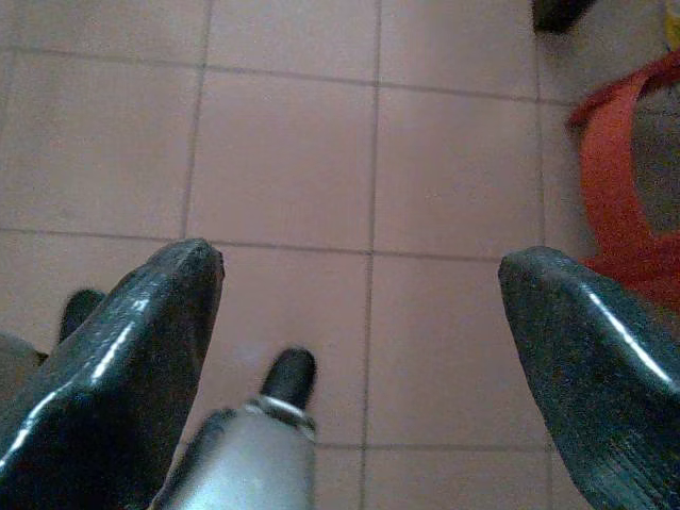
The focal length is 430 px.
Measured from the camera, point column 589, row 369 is 6.7 centimetres away.
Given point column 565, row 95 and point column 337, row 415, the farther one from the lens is point column 565, row 95.
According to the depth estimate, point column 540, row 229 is 73.2 centimetres from the camera.
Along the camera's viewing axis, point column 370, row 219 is 70.4 centimetres out.
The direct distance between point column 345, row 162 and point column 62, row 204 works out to 44.7 centimetres.
